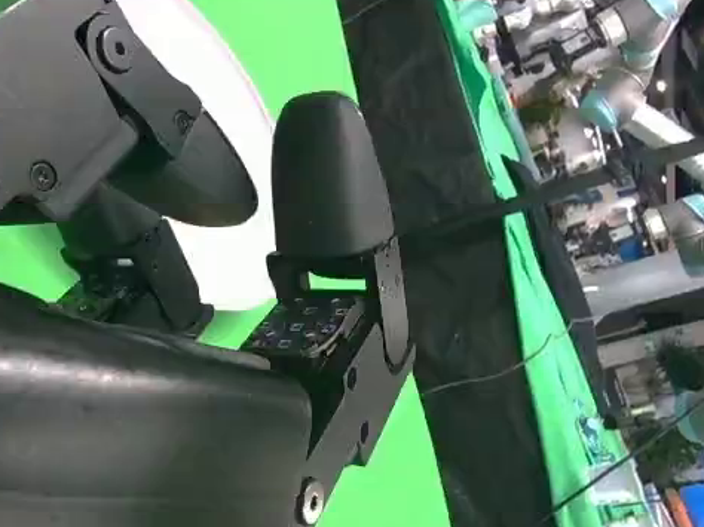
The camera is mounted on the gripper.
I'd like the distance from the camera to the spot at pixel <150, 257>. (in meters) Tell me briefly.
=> About 0.130 meters.
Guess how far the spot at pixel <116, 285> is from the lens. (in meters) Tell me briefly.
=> 0.128 meters or so.
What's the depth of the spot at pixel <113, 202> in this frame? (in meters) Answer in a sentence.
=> The depth is 0.122 meters.
